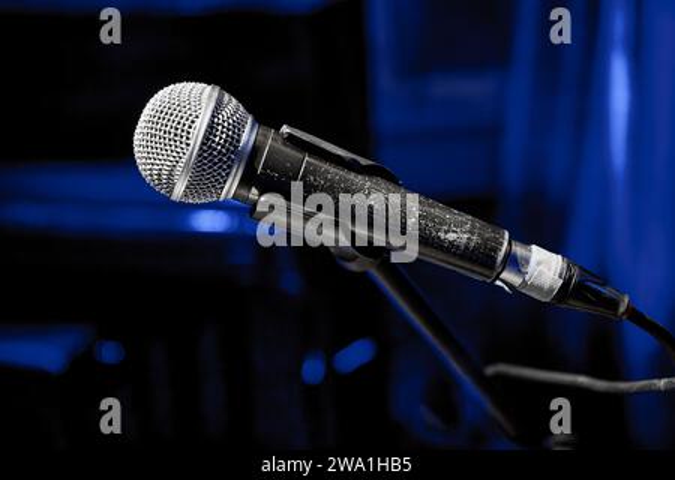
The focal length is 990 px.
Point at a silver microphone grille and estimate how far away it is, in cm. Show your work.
Position in the image: (194, 141)
Opposite edges: (179, 200), (207, 86)
Apparent size = sqrt((207 - 179)**2 + (200 - 86)**2) = 117 px
Physical size ~ 4.9 cm
Depth = focal length * physical size / apparent size = 990 * 4.9 / 117 = 41.5 cm
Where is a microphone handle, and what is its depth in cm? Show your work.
Position in the image: (336, 180)
Opposite edges: (249, 156), (507, 255)
Apparent size = sqrt((507 - 249)**2 + (255 - 156)**2) = 276 px
Physical size ~ 12.0 cm
Depth = focal length * physical size / apparent size = 990 * 12.0 / 276 = 43.0 cm
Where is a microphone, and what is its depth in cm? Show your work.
Position in the image: (273, 159)
Opposite edges: (143, 119), (624, 303)
Apparent size = sqrt((624 - 143)**2 + (303 - 119)**2) = 515 px
Physical size ~ 22.0 cm
Depth = focal length * physical size / apparent size = 990 * 22.0 / 515 = 42.3 cm
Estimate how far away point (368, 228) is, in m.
0.430
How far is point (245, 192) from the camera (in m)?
0.425
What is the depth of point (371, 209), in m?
0.427
